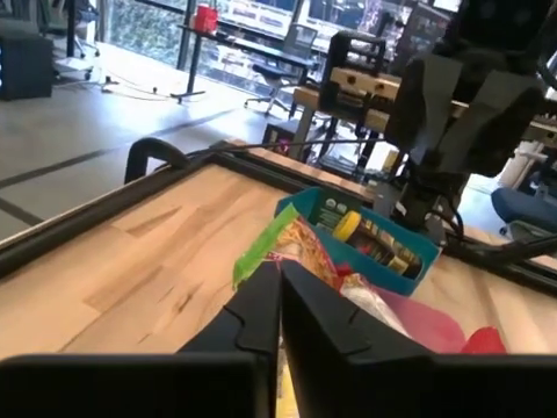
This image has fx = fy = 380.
**Question:** what is distance of the blue bin @ (368, 237) to the camera
(in metres)
**Answer:** roughly 0.47 metres

**Question:** The spot at pixel (353, 304) vs the spot at pixel (28, 197), which is nearer the lens?
**Answer:** the spot at pixel (353, 304)

**Question:** how far the blue bin @ (368, 237) from the spot at pixel (353, 304)
(in metres)
**Answer:** roughly 0.41 metres

**Question:** What's the z-distance of the spot at pixel (57, 207) from the camera (metres)?
**Answer:** roughly 1.95 metres

